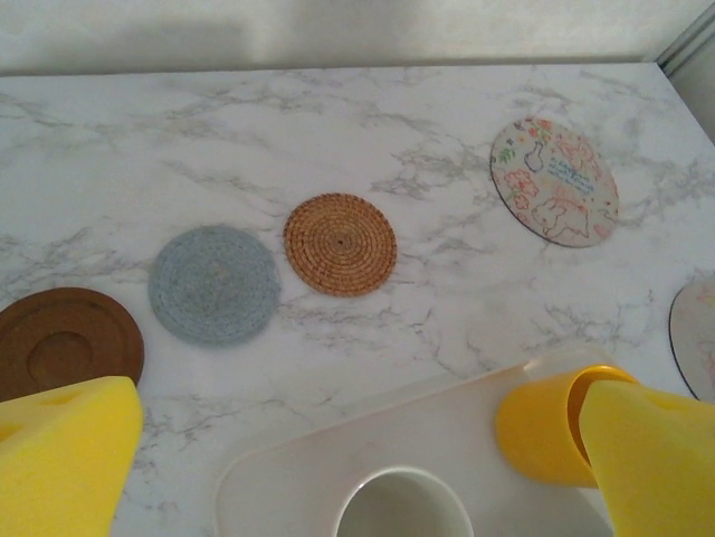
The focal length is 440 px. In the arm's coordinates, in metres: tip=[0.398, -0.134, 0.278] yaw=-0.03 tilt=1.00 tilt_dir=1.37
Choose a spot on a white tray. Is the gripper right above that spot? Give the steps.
White tray: at (286, 489)
Going straight down, the gripper lands at: (268, 458)
Gap right in the picture ~ 0.015 m
Gap up in the picture ~ -0.021 m
Picture right, in the arm's axes = (cos(yaw), sin(yaw)) = (cos(-0.03), sin(-0.03)) = (1.000, -0.030)
Picture up, in the arm's axes = (-sin(yaw), cos(yaw)) = (0.030, 1.000)
Move = gap right * picture right + gap up * picture up = 0.015 * (1.000, -0.030) + (-0.021) * (0.030, 1.000) = (0.014, -0.021) m
New position = tip + move = (0.398, -0.134) + (0.014, -0.021) = (0.412, -0.155) m
Length of the move = sqrt(0.014**2 + (-0.021)**2) = 0.025 m
Lined up (within 0.02 m)? 0.025 >= 0.02, so no
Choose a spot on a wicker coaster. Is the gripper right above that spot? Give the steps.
Wicker coaster: at (215, 288)
Going straight down, the gripper lands at: (268, 458)
Gap right in the picture ~ -0.057 m
Gap up in the picture ~ 0.128 m
Picture right, in the arm's axes = (cos(yaw), sin(yaw)) = (cos(-0.03), sin(-0.03)) = (1.000, -0.030)
Picture up, in the arm's axes = (-sin(yaw), cos(yaw)) = (0.030, 1.000)
Move = gap right * picture right + gap up * picture up = -0.057 * (1.000, -0.030) + 0.128 * (0.030, 1.000) = (-0.053, 0.130) m
New position = tip + move = (0.398, -0.134) + (-0.053, 0.130) = (0.345, -0.004) m
Length of the move = sqrt((-0.053)**2 + 0.130**2) = 0.140 m
Lined up (within 0.02 m)? 0.140 >= 0.02, so no
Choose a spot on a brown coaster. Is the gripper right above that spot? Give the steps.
Brown coaster: at (341, 245)
Going straight down, the gripper lands at: (268, 458)
Gap right in the picture ~ 0.049 m
Gap up in the picture ~ 0.184 m
Picture right, in the arm's axes = (cos(yaw), sin(yaw)) = (cos(-0.03), sin(-0.03)) = (1.000, -0.030)
Picture up, in the arm's axes = (-sin(yaw), cos(yaw)) = (0.030, 1.000)
Move = gap right * picture right + gap up * picture up = 0.049 * (1.000, -0.030) + 0.184 * (0.030, 1.000) = (0.055, 0.183) m
New position = tip + move = (0.398, -0.134) + (0.055, 0.183) = (0.453, 0.049) m
Length of the move = sqrt(0.055**2 + 0.183**2) = 0.191 m
Lined up (within 0.02 m)? 0.191 >= 0.02, so no
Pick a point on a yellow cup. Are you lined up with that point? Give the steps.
Yellow cup: at (540, 441)
Going straight down, the gripper lands at: (268, 458)
Gap right in the picture ~ 0.186 m
Gap up in the picture ~ 0.013 m
Picture right, in the arm's axes = (cos(yaw), sin(yaw)) = (cos(-0.03), sin(-0.03)) = (1.000, -0.030)
Picture up, in the arm's axes = (-sin(yaw), cos(yaw)) = (0.030, 1.000)
Move = gap right * picture right + gap up * picture up = 0.186 * (1.000, -0.030) + 0.013 * (0.030, 1.000) = (0.186, 0.007) m
New position = tip + move = (0.398, -0.134) + (0.186, 0.007) = (0.584, -0.127) m
Length of the move = sqrt(0.186**2 + 0.007**2) = 0.186 m
Lined up (within 0.02 m)? 0.186 >= 0.02, so no
